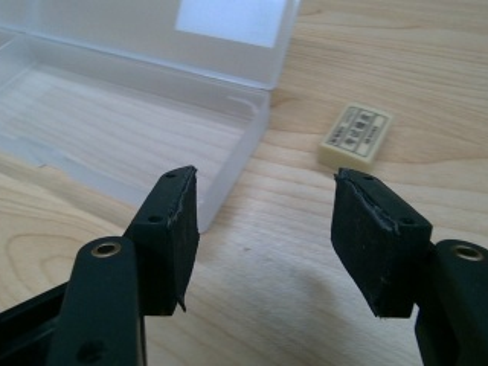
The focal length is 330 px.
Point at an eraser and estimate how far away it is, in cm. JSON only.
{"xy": [353, 141], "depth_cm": 14.2}
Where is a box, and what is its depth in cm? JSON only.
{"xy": [110, 87], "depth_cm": 19.8}
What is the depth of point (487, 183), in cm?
14.0
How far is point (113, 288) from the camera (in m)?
0.057
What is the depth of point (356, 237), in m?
0.085
